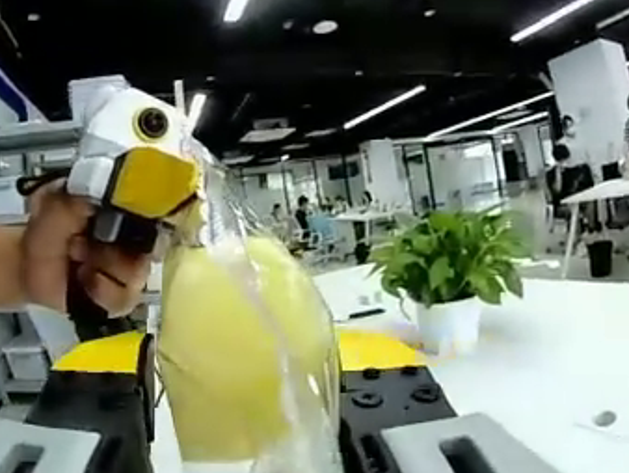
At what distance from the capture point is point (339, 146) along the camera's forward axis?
5.85m

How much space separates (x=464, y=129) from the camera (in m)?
5.47

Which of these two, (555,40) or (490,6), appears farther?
(555,40)

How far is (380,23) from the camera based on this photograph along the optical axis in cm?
341.8

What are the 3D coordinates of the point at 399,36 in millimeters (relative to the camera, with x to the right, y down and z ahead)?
(987, -2072, 3755)

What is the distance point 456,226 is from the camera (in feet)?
2.52

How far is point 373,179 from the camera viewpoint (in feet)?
19.10

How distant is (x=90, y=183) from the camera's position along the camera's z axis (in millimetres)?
158

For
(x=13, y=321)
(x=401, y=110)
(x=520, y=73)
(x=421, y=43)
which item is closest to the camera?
(x=13, y=321)

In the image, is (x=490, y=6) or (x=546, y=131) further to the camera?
(x=546, y=131)

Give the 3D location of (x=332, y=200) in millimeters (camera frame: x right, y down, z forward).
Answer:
(267, -540, 5902)

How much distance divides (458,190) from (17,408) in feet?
18.89

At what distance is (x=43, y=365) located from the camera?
204.5 cm

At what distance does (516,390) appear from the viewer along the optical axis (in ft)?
1.95

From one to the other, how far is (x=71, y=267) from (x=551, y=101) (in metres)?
6.06

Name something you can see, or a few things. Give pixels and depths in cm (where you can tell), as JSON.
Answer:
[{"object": "green potted plant", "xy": [445, 272], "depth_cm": 72.7}, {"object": "white table", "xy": [609, 377]}, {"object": "clear plastic bag", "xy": [240, 377]}]

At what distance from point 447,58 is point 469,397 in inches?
179.39

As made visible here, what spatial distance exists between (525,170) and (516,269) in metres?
5.15
